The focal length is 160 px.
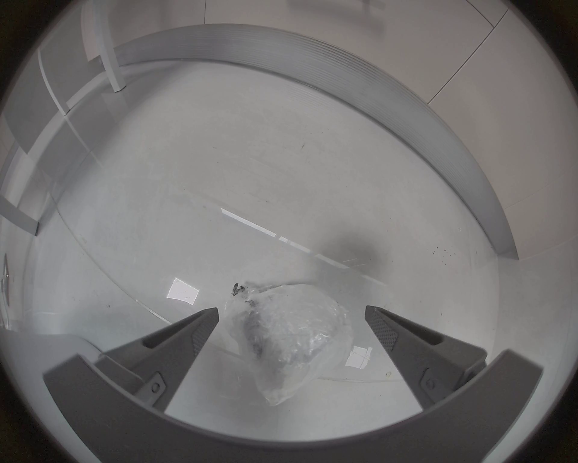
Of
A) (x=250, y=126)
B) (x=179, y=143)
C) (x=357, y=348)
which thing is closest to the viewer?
(x=357, y=348)

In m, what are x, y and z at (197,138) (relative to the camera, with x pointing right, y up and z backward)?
(-0.118, 0.120, -0.166)

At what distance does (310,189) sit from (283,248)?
3.06 inches

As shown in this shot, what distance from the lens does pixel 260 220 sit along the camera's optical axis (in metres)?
0.152

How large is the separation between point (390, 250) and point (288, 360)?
0.569 ft

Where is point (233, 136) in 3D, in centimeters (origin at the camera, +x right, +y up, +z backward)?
(-7.3, 12.4, -17.9)

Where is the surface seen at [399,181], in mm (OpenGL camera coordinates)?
(197, 89, -234)

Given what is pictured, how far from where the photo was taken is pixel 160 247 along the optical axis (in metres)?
0.121

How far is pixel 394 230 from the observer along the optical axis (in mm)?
193

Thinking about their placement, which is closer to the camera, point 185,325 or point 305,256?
point 185,325

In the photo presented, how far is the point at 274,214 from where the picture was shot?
157 millimetres

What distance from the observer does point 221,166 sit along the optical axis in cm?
16.1

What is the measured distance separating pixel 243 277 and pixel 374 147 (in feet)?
0.991

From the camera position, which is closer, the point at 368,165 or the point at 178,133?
the point at 178,133

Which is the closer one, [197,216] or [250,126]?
[197,216]

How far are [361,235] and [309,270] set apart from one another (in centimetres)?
7.8

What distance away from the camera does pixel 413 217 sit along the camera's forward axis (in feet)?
0.703

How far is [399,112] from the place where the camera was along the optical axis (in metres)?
0.235

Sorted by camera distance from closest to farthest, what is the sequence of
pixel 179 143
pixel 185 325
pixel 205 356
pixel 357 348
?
pixel 185 325, pixel 205 356, pixel 357 348, pixel 179 143

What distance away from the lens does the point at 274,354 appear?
4.57 inches

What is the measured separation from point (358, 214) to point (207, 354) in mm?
218

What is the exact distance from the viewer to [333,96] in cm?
27.7

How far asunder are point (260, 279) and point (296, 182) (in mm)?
113
